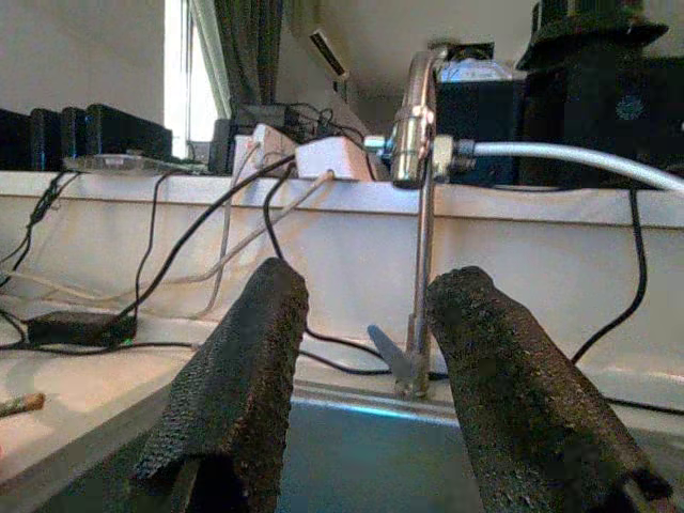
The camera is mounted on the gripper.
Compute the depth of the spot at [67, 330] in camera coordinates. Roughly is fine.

23 inches.

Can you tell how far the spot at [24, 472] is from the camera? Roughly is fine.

Approximately 12 inches.

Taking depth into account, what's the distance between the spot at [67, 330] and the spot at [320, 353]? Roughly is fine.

approx 14 inches

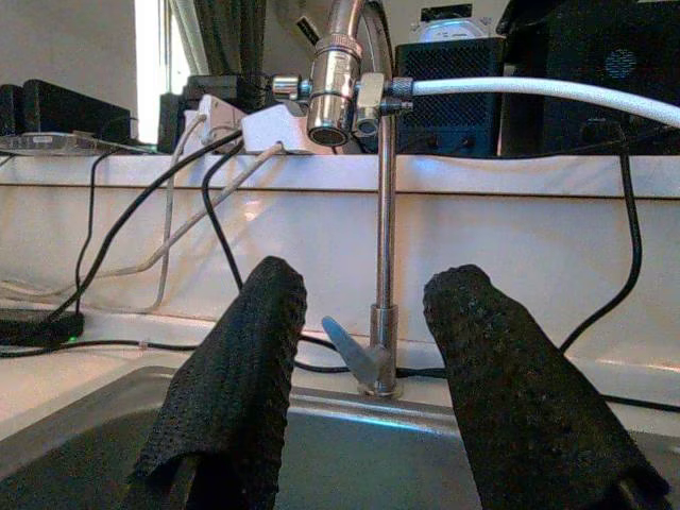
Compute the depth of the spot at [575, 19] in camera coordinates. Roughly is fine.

17 inches.

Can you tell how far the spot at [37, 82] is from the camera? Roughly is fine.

Approximately 23 inches.

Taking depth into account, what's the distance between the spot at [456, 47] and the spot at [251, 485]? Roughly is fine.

approx 22 inches

